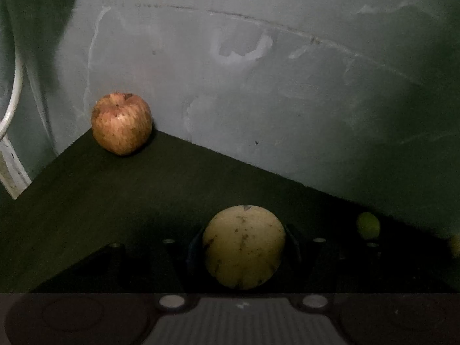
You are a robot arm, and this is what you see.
> How wide is the round tan fruit at pixel (243, 241), so I know how far to open the claw?
~4.5 centimeters
> I want to know how far the pale yellow round fruit at pixel (368, 224) is from the camera.
~19.8 centimeters
> If you measured straight from the round tan fruit at pixel (243, 241) to the pale yellow round fruit at pixel (368, 224) with a ruler, what would you get?
~13.5 centimeters
